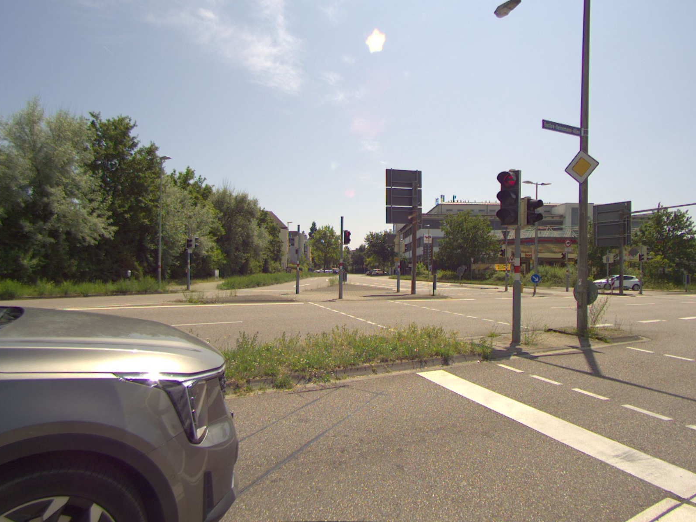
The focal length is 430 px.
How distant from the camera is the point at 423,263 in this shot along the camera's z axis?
6994cm

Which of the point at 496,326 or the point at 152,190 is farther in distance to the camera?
the point at 152,190

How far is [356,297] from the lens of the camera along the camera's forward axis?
1826 cm

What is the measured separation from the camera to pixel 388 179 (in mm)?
24090

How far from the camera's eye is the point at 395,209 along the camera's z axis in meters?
24.2

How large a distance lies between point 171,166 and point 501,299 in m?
27.2

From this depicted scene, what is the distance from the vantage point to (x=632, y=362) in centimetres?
724

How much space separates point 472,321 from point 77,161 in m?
21.6

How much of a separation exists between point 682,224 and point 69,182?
62.6m

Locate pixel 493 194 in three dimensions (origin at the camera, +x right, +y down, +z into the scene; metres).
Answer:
(3.07, -1.35, 9.22)

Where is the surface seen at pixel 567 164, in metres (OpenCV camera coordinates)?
(5.40, -2.28, 10.80)

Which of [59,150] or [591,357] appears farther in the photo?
[59,150]

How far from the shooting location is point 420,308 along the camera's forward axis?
1461 centimetres

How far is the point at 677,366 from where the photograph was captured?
698cm

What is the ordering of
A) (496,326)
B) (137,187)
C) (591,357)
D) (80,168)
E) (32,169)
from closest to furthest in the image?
(591,357) < (496,326) < (32,169) < (80,168) < (137,187)

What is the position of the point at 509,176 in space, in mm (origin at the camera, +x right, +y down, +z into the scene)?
(3373, -1695, 9145)

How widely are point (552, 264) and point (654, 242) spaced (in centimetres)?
1314

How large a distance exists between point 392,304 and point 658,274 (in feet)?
160

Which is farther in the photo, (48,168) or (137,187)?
(137,187)

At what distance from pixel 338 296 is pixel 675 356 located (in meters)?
12.2

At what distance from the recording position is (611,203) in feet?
109

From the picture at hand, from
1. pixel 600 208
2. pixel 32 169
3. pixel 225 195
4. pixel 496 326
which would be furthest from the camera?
pixel 225 195

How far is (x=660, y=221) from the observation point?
5290 cm
